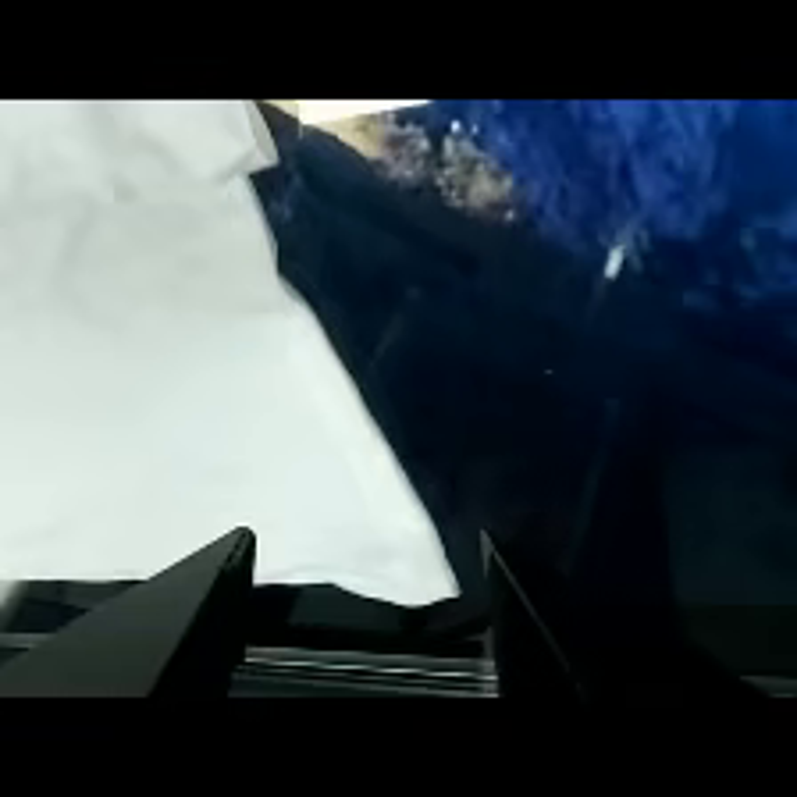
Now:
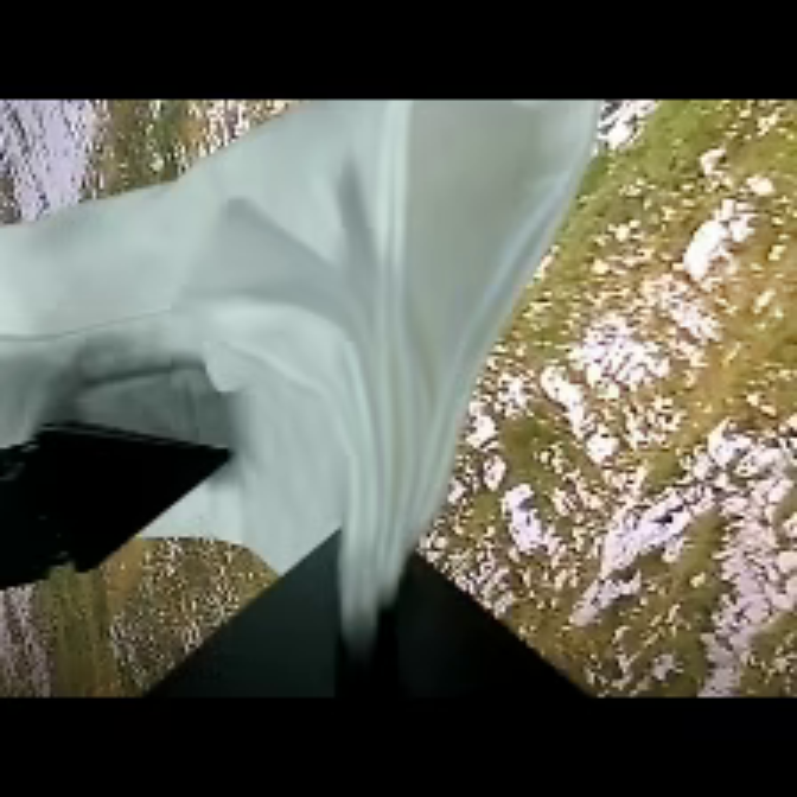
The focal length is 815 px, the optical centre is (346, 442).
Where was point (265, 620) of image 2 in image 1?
on the gripper
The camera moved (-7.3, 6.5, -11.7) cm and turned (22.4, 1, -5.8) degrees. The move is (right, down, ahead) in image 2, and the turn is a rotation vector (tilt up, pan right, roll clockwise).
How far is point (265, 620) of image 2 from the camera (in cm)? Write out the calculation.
In image 1: it moves with the camera, so can't triangulate
Depth: about 14.6 cm
